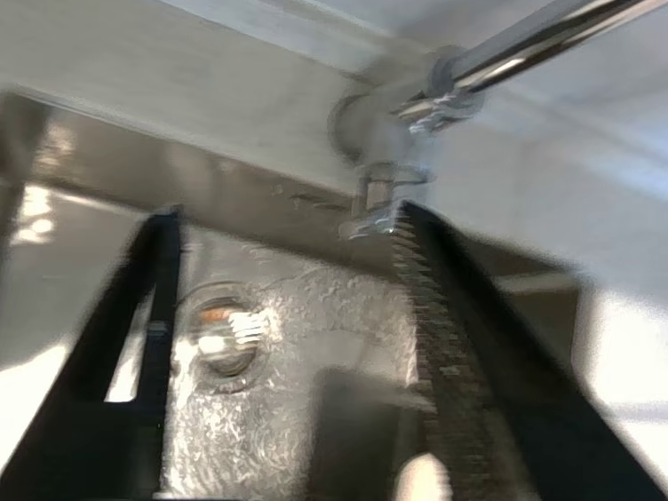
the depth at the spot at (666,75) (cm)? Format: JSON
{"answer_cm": 46.9}
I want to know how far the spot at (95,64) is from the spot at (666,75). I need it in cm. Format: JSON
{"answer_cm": 41.4}
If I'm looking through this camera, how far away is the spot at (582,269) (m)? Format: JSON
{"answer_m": 0.540}
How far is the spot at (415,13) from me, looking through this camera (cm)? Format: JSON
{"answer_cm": 40.3}
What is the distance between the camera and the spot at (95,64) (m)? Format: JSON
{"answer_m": 0.362}
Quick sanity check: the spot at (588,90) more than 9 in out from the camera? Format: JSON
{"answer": true}
